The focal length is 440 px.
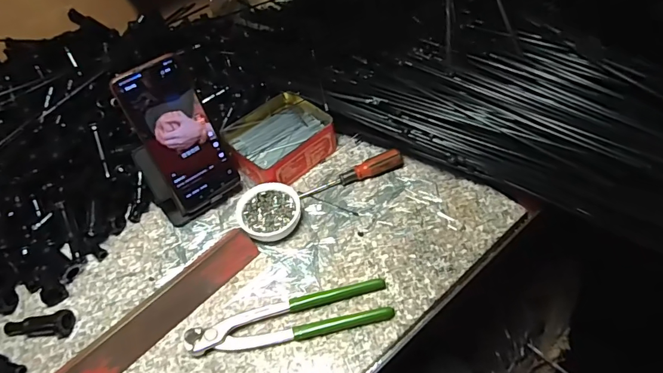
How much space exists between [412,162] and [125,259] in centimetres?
36.6

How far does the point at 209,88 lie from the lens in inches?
24.67

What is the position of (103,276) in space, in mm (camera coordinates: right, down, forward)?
(-258, 102, 502)

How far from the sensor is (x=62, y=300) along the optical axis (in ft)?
1.59

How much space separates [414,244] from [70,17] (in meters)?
0.57

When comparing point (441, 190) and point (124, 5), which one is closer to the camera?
point (441, 190)

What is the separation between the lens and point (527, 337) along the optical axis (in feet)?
2.92

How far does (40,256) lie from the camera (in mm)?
500

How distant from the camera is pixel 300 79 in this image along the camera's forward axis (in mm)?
578

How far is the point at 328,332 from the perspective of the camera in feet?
1.43

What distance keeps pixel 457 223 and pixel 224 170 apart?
281mm

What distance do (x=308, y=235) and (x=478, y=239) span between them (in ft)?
0.62

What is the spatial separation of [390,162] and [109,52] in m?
0.42

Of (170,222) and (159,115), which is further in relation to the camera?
(170,222)

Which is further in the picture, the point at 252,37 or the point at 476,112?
the point at 252,37

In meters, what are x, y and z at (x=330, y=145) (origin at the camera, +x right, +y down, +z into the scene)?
(-0.001, -0.054, 0.582)

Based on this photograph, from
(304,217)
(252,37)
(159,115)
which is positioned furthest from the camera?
(252,37)

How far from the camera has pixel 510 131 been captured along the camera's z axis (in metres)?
0.48

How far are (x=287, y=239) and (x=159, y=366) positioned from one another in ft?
0.59

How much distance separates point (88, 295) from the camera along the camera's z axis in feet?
1.60

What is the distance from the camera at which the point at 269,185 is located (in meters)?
0.53

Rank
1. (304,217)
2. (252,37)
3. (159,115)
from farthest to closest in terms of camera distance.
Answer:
(252,37) > (304,217) > (159,115)

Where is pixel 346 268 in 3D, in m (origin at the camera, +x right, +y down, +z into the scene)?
(0.017, 0.088, 0.480)
